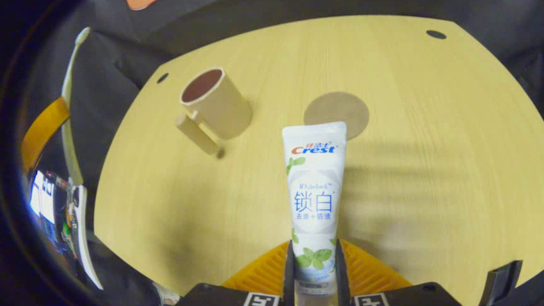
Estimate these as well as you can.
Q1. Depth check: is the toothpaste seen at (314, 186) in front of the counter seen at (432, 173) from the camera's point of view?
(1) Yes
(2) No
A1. 1

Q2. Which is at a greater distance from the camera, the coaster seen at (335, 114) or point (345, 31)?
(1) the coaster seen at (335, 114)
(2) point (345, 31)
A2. 2

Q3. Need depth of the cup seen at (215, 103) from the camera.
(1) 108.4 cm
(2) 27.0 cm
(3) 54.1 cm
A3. 2

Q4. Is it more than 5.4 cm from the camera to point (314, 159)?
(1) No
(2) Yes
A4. 2

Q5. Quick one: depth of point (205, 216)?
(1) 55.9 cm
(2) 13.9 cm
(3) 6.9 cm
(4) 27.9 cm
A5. 4

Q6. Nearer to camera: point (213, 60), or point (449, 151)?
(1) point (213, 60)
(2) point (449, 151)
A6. 2

